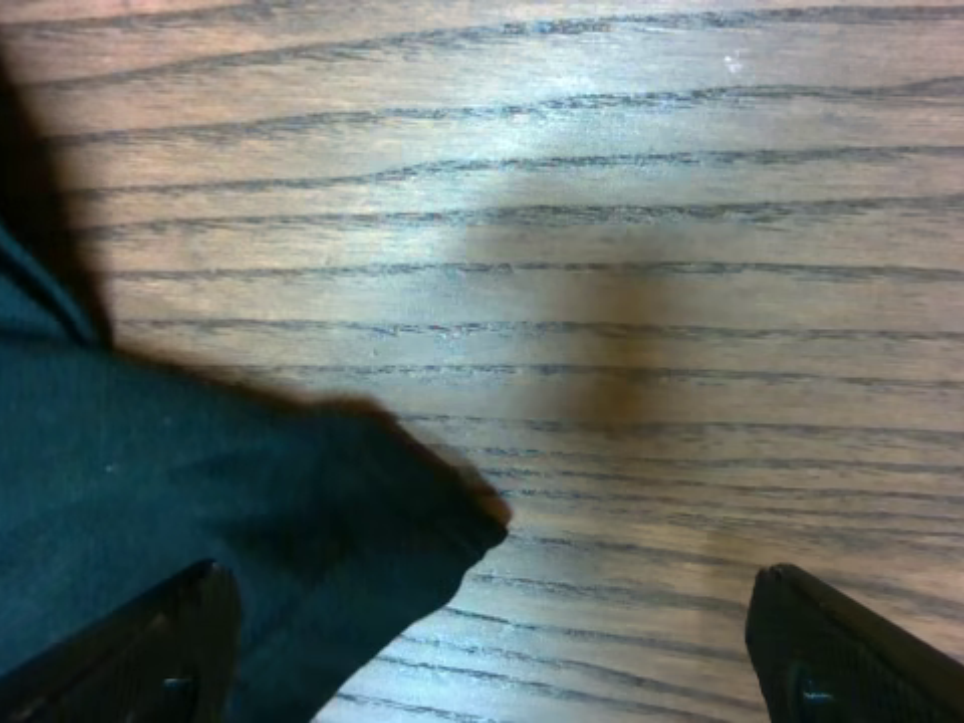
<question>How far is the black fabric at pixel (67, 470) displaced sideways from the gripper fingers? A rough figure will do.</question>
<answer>8 cm to the left</answer>
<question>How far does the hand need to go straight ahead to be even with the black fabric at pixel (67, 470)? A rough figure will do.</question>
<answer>3 cm</answer>
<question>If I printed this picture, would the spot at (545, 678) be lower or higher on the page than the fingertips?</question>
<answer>lower</answer>
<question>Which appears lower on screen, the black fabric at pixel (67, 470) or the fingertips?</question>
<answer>the fingertips</answer>
